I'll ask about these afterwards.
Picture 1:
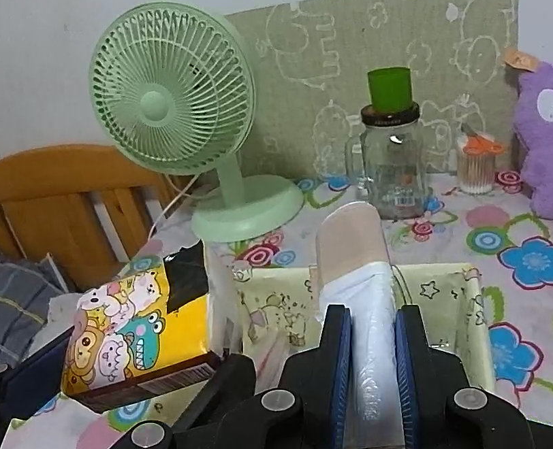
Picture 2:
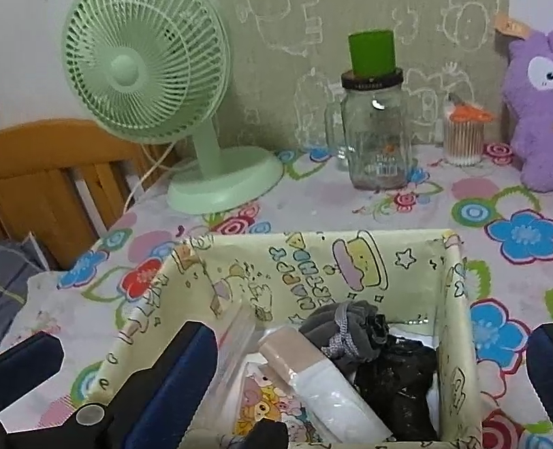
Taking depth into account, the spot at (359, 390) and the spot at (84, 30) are 44.9 centimeters apart.
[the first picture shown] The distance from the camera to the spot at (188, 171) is 52.7 centimeters.
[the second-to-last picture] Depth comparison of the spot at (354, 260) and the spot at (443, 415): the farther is the spot at (354, 260).
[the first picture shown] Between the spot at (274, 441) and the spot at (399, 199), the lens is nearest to the spot at (274, 441).
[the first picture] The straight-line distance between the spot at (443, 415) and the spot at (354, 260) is 7.4 centimeters.
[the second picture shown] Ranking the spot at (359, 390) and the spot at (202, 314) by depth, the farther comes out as the spot at (202, 314).
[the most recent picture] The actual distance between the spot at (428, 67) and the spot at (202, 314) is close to 44.9 centimeters.
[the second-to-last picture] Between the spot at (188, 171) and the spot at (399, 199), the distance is 26.9 centimeters.
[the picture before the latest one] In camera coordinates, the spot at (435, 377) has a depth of 8.2 centimeters.
